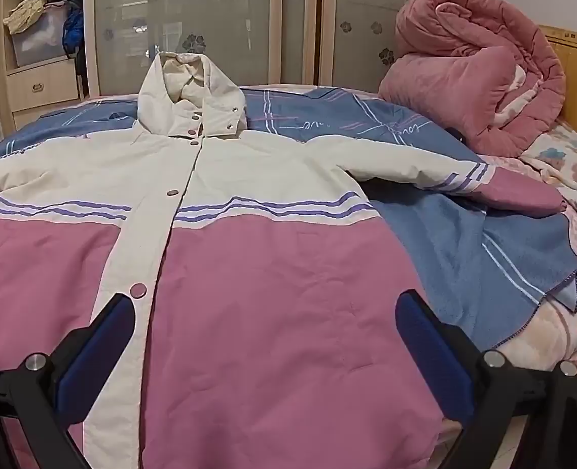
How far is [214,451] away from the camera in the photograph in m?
0.160

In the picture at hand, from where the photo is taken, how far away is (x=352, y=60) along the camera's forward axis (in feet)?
3.910

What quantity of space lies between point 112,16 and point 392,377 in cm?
141.8

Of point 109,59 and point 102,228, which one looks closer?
point 102,228

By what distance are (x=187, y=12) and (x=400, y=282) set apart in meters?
1.240

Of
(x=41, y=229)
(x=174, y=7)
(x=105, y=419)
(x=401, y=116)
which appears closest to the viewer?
(x=105, y=419)

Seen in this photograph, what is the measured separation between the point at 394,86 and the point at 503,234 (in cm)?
80.1

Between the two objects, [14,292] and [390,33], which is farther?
[390,33]

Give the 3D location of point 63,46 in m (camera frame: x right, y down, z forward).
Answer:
(-0.977, -0.800, 0.905)

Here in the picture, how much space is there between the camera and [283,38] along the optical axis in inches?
43.74

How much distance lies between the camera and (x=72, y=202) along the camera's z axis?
1.047 ft

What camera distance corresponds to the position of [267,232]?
29.1 centimetres

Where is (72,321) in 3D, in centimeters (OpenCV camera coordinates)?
(-17.8, 7.8, 20.9)

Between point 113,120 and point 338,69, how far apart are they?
97.9 cm

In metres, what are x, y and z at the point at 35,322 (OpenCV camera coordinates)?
(-0.210, 0.082, 0.192)

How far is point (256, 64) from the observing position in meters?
1.137

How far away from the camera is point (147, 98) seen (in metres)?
0.563

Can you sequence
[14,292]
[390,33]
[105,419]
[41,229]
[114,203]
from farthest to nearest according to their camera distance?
[390,33]
[114,203]
[41,229]
[14,292]
[105,419]

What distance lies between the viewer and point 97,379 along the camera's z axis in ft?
0.235

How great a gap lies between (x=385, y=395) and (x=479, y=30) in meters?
1.024

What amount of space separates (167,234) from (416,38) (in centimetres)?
99.2

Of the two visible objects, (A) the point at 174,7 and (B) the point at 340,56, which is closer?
(A) the point at 174,7

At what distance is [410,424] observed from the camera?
182 mm
